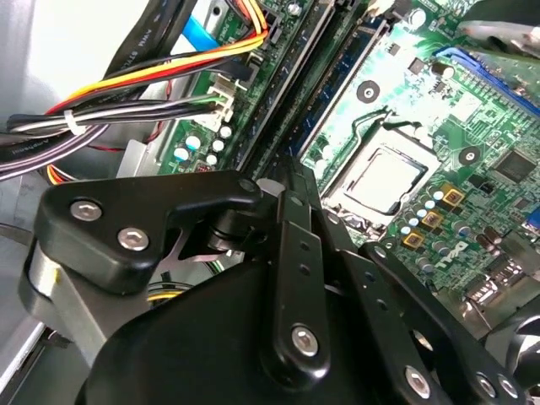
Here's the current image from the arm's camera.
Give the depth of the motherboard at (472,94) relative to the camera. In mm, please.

The camera is 175mm from the motherboard at (472,94).

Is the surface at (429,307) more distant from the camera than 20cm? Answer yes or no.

No.

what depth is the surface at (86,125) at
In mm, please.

Looks like 123mm.

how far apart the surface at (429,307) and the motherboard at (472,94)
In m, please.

Straight line: 0.129m.

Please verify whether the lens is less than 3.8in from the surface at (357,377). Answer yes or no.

Yes.

